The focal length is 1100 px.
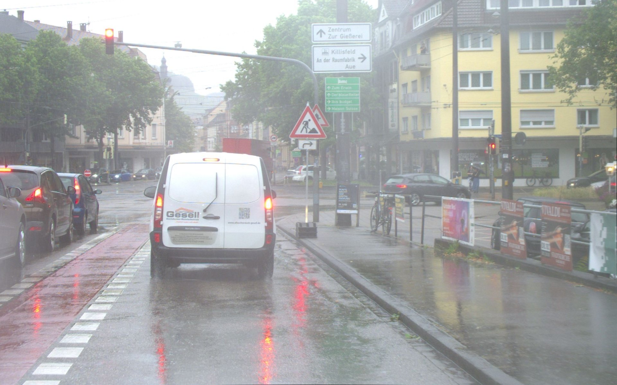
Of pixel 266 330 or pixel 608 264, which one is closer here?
pixel 608 264

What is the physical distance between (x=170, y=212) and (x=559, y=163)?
65.4 meters

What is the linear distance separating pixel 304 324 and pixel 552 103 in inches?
2200

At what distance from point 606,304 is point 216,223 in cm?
516

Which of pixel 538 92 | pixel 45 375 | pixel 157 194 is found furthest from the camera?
pixel 538 92

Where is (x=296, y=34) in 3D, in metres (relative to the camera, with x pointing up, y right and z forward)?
(4.49, -0.28, 32.34)

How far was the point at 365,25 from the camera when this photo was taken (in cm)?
3227

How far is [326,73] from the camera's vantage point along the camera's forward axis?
32.4 m

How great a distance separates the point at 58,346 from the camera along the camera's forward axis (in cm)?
971

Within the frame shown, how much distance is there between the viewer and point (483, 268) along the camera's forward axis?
1798 centimetres

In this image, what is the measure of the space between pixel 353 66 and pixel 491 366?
24.6 metres

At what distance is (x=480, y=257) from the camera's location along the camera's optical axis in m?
18.0

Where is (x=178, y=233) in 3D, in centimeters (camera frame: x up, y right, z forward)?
(-60, -171, 1477)

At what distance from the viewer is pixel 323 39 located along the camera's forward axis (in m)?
32.4

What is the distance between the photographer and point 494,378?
7.86 meters

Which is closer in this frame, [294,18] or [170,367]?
[170,367]

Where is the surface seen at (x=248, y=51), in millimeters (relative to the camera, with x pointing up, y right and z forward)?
(4011, -1718, 32426)

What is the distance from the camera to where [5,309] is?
1193 cm

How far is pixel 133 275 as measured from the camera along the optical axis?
1470 cm

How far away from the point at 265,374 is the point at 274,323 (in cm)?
69

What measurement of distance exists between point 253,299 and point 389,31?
1871cm

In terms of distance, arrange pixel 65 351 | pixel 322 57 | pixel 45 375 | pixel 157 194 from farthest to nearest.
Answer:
pixel 322 57 → pixel 157 194 → pixel 65 351 → pixel 45 375

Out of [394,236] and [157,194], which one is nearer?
[157,194]
